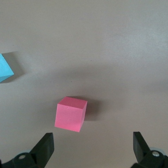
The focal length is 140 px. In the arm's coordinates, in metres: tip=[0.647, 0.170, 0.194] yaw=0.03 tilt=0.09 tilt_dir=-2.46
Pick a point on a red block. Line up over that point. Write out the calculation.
Red block: at (70, 114)
Spot straight below the gripper: (103, 94)
Gap right in the image ≈ -0.074 m
Gap up in the image ≈ -0.033 m
Image right, in the arm's axes = (cos(yaw), sin(yaw)) = (cos(0.03), sin(0.03)) = (1.000, 0.030)
Image up, in the arm's axes = (-sin(yaw), cos(yaw)) = (-0.030, 1.000)
Move = gap right × image right + gap up × image up = -0.074 × (1.000, 0.030) + (-0.033) × (-0.030, 1.000) = (-0.073, -0.035) m
New position = tip + move = (0.647, 0.170) + (-0.073, -0.035) = (0.574, 0.135) m
Length of the move = √((-0.073)² + (-0.035)²) = 0.081 m
Lined up already (within 0.02 m)? 0.081 ≥ 0.02, so no
